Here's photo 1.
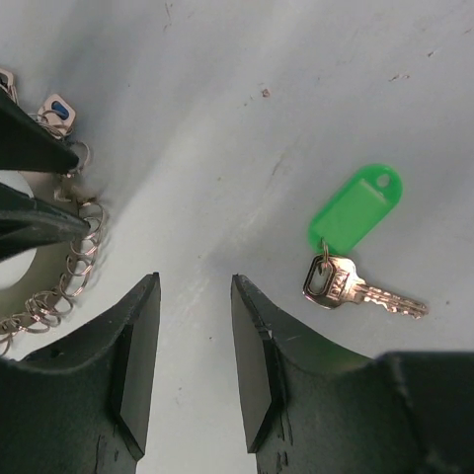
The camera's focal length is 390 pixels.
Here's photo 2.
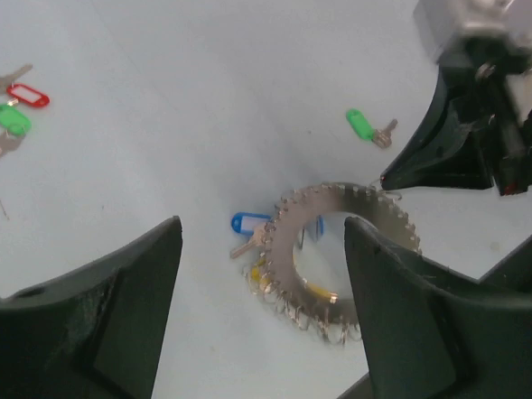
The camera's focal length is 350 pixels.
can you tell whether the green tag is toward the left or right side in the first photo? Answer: Right.
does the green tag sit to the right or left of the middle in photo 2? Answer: Left.
